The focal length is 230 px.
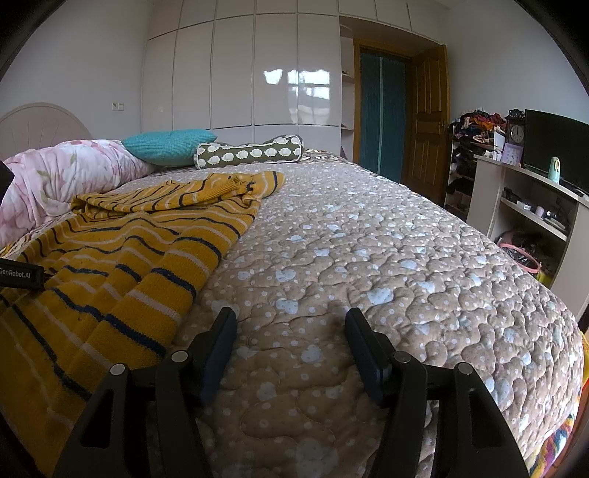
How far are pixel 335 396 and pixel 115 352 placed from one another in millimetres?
101

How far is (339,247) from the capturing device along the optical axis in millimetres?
190

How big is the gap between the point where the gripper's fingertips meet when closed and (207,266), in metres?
0.067

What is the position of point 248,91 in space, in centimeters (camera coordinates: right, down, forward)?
(-41.8, -159.0, 177.8)

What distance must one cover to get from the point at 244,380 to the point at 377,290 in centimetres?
9.9

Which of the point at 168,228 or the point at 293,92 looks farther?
the point at 293,92

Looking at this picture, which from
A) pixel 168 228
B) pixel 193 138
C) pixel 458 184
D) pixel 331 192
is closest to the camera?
pixel 168 228

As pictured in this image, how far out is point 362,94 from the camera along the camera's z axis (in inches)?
97.13

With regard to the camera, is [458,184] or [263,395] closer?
[263,395]

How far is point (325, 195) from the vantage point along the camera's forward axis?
0.361 m

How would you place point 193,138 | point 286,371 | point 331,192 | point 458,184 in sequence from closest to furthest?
point 286,371
point 331,192
point 193,138
point 458,184

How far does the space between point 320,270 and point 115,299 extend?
0.140 m

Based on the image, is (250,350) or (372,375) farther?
(250,350)

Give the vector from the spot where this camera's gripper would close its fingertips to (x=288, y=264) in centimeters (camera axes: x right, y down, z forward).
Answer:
(-0.3, -2.8, 4.1)

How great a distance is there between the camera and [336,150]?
215.5 cm

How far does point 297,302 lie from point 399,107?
3.646 m

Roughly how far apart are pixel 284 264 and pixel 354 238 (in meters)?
0.078

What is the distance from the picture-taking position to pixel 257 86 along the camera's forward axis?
1.761 m

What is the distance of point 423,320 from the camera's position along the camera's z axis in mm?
114

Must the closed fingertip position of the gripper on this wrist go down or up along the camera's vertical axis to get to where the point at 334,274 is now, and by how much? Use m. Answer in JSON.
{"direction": "up", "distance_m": 0.021}

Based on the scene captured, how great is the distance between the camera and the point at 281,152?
2.620 feet

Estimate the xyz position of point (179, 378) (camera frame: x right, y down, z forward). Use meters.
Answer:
(-0.037, 0.041, 0.060)

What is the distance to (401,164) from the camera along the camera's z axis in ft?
9.854

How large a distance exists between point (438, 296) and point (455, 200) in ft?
7.651

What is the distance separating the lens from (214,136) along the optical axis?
2.621 feet

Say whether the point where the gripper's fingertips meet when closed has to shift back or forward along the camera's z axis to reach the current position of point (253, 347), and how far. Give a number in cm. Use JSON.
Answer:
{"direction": "back", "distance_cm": 2.5}

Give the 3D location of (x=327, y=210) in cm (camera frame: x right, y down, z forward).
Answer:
(4.6, -5.5, 28.2)
